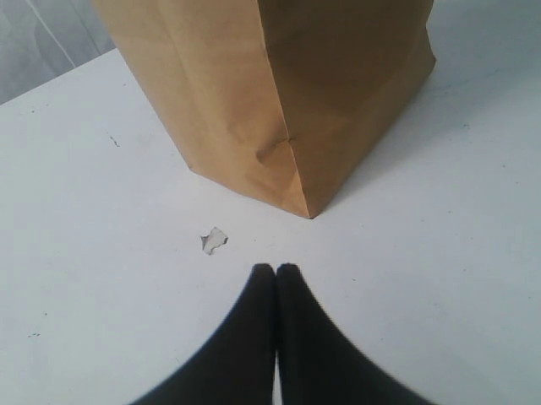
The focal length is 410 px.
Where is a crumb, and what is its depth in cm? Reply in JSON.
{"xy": [214, 241], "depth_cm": 32.1}
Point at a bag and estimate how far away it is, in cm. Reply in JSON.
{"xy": [279, 93], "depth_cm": 22.8}
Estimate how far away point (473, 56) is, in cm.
40.4
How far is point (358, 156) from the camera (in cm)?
32.8
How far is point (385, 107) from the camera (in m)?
0.335
